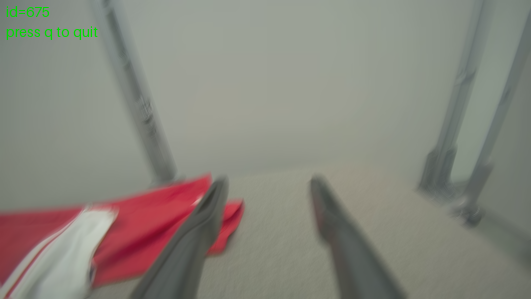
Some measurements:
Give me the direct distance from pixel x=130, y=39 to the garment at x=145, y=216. 19.3 inches
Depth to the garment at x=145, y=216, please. 11.0 inches
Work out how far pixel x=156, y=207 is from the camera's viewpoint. 11.7 inches
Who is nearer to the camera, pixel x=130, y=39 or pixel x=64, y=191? Pixel x=130, y=39
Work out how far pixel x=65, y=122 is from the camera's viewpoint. 23.1 inches
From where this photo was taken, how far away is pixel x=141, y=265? 8.7 inches
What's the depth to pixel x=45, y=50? 20.0 inches
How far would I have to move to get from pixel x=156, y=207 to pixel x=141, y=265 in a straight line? 3.5 inches
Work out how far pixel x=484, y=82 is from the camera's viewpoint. 23.6 inches
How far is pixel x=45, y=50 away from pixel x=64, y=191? 17.8 inches
